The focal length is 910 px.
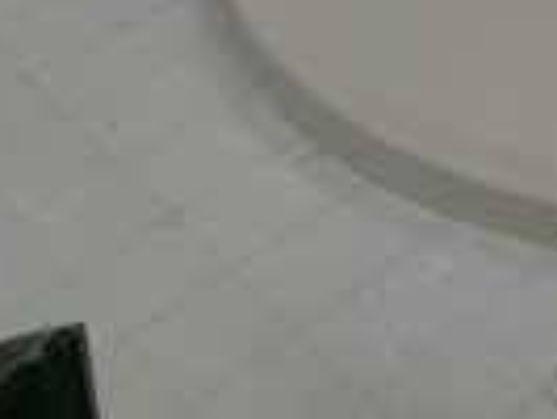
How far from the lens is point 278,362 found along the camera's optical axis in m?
0.16

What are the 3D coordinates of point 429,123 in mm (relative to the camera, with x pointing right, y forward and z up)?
(30, 183, 17)

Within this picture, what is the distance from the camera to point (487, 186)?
171mm

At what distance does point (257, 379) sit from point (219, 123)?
0.219ft

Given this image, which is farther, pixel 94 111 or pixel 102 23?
pixel 102 23

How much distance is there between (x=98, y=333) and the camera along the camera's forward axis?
0.17 m

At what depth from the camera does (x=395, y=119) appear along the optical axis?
18.4 cm

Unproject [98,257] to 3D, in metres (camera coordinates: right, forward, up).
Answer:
(-0.033, 0.180, -0.010)

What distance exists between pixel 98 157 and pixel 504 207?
85 millimetres

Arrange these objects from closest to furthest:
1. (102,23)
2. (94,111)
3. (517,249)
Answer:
(517,249), (94,111), (102,23)

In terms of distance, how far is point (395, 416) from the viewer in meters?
0.15

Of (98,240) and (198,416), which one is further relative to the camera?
(98,240)

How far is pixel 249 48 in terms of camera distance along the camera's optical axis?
212 mm

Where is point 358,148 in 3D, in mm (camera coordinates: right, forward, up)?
(17, 187, 12)

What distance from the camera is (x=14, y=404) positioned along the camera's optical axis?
0.08m

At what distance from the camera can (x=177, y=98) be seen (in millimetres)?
210

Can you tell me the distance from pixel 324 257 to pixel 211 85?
57mm

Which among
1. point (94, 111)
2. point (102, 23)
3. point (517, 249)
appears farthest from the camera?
point (102, 23)

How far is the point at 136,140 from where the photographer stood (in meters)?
0.20

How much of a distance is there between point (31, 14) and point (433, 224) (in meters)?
0.12

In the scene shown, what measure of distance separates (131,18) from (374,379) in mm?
118

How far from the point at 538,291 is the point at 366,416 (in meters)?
0.04

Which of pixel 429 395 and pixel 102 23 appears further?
pixel 102 23
